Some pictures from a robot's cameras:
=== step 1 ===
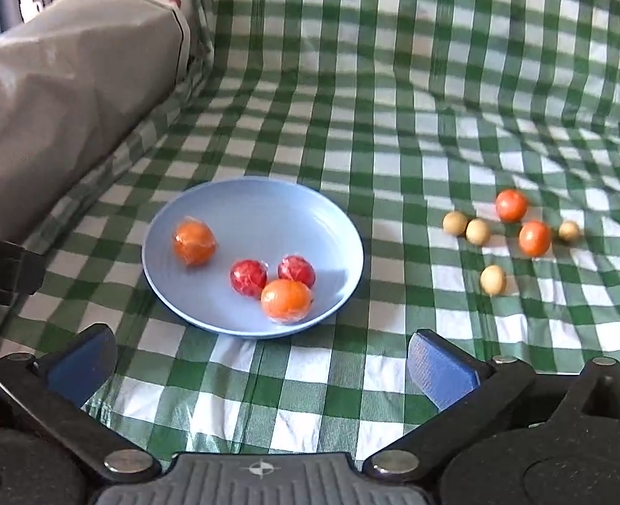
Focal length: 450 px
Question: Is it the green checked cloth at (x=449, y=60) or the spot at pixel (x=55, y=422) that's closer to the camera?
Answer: the spot at pixel (x=55, y=422)

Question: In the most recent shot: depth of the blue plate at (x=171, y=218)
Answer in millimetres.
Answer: 420 millimeters

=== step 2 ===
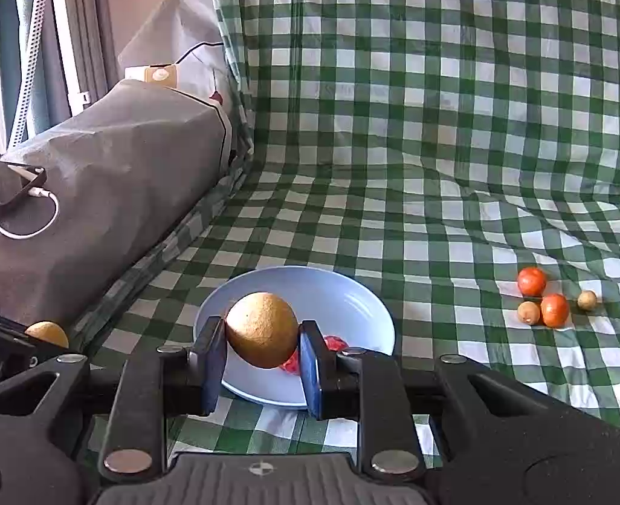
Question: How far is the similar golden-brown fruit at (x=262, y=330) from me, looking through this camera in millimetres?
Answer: 124 millimeters

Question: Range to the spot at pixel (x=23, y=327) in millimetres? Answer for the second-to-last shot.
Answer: 325 millimeters

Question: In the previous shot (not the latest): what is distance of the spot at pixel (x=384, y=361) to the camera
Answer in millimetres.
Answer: 355 millimeters

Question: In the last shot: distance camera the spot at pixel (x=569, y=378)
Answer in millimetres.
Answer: 405 millimeters

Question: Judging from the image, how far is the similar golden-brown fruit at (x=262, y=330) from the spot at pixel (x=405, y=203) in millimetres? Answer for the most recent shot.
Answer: 601 millimeters

